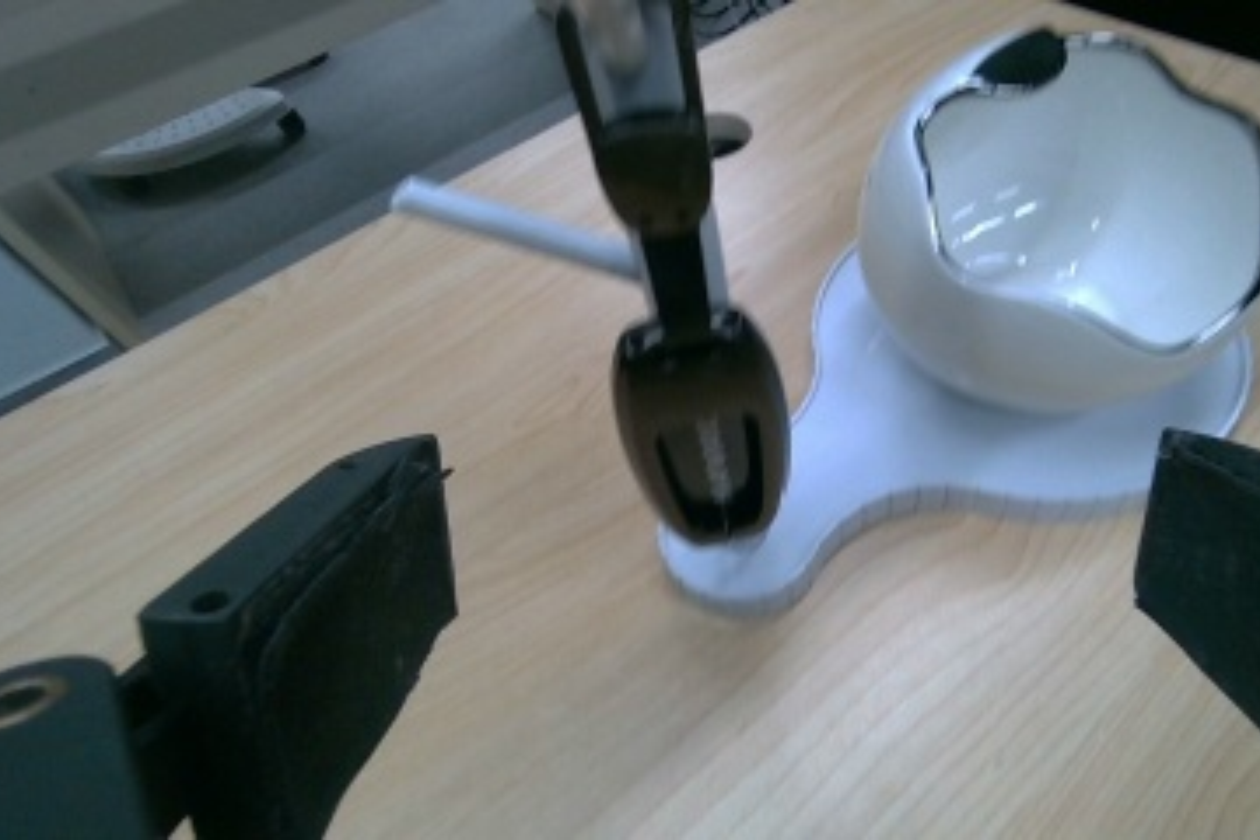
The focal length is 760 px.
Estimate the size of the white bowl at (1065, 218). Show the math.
Real size ≈ 12.1 cm
Edges: (899, 120), (1230, 337)
Size in pixels = √((1230 − 899)² + (337 − 120)²) = 396 px
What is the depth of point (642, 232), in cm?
14.9
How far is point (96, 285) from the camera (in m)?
1.264
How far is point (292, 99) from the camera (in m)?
1.799
